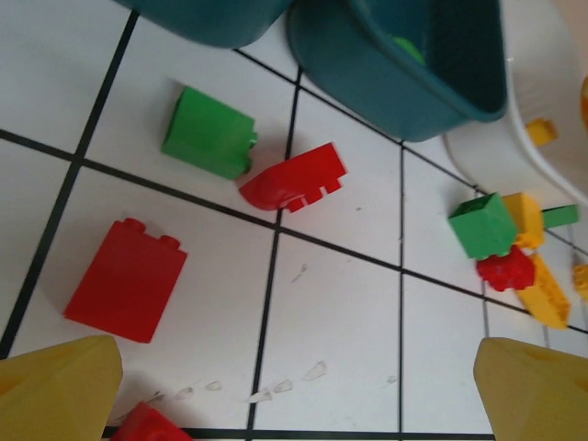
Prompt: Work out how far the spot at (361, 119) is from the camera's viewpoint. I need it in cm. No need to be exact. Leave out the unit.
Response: 26

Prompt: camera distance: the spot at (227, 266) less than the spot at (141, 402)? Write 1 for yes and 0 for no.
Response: 0

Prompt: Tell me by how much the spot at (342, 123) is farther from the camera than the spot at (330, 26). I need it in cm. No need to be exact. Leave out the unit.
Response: 5

